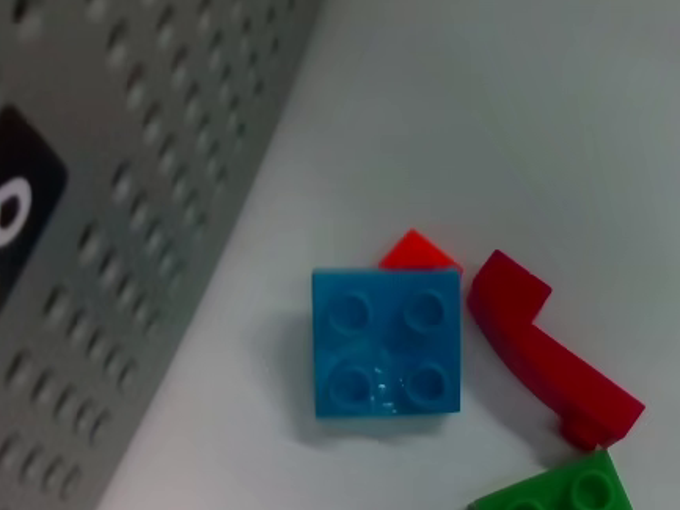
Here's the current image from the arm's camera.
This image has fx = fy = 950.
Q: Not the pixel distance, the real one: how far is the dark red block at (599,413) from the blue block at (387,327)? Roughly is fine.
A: About 0.05 metres, straight-line.
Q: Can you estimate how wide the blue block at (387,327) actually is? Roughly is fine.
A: Somewhere near 0.03 metres.
